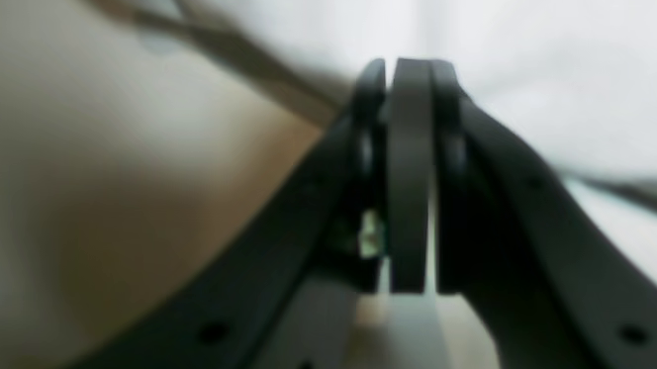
Distance from camera to the surface at x=495, y=166: does it exceed 11 centimeters? Reply YES or NO. Answer: NO
i need the depth for the surface at x=496, y=54
(Unit: centimeters) Tell me briefly. Answer: It's 13.3 centimeters away.
In this picture, how far from the camera is the surface at x=98, y=295 in centimeters? Tell me briefly. Answer: That's 17.4 centimeters.
i need the depth for the surface at x=46, y=4
(Unit: centimeters) Tell me briefly. Answer: Approximately 17.0 centimeters.
Depth to the surface at x=230, y=76, please. (Unit: centimeters) Tell me briefly. Answer: About 16.3 centimeters from the camera.
please estimate depth for the surface at x=150, y=80
(Unit: centimeters) Tell me briefly. Answer: I'd say 16.7 centimeters.
